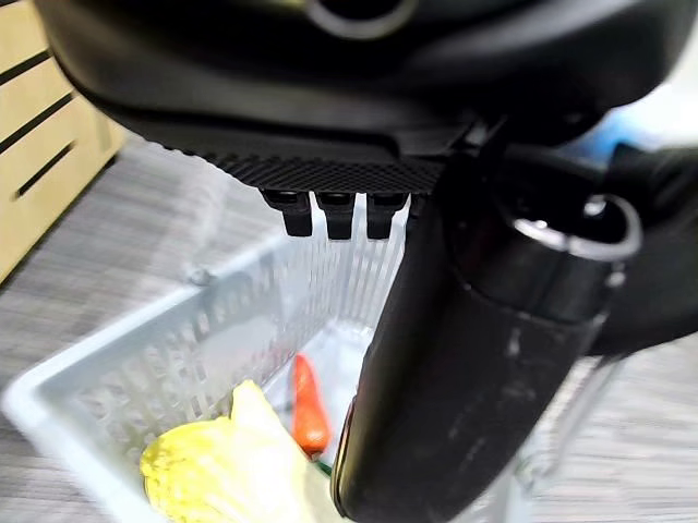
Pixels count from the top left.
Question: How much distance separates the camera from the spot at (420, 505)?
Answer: Around 3 inches.

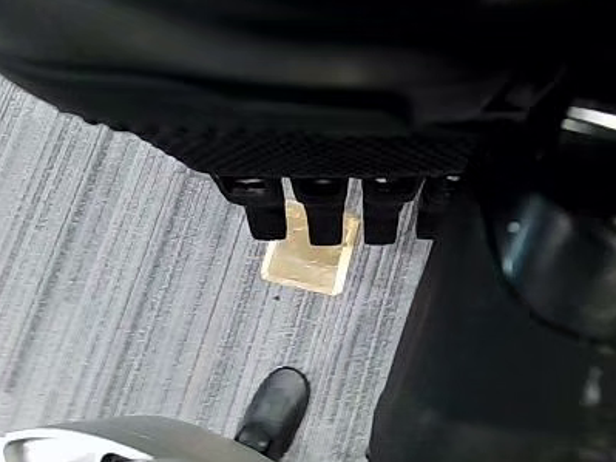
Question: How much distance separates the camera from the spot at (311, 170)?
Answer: Around 3 inches.

